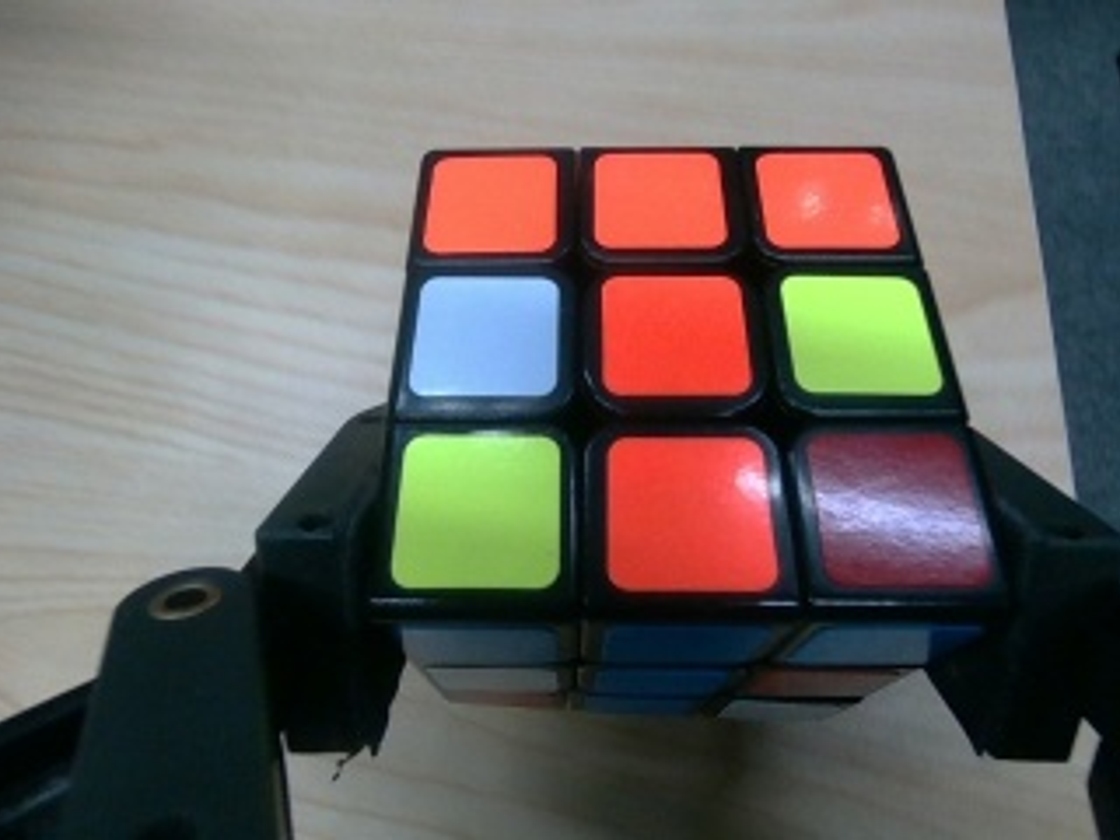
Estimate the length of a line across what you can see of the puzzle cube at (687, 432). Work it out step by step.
Actual span ~ 5.9 cm
Edge pixels: (390, 432), (967, 432)
Span in the image = 967 - 390 = 577 px
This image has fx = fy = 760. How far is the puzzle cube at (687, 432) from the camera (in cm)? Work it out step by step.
Distance = focal length * actual span / span in the image = 760 * 5.9 / 577 = 7.8 cm
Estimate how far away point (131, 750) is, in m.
0.052
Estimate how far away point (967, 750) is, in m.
0.126
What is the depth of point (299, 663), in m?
0.074
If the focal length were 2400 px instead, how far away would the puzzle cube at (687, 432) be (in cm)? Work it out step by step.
Distance = focal length * actual span / span in the image = 2400 * 5.9 / 577 = 24.5 cm
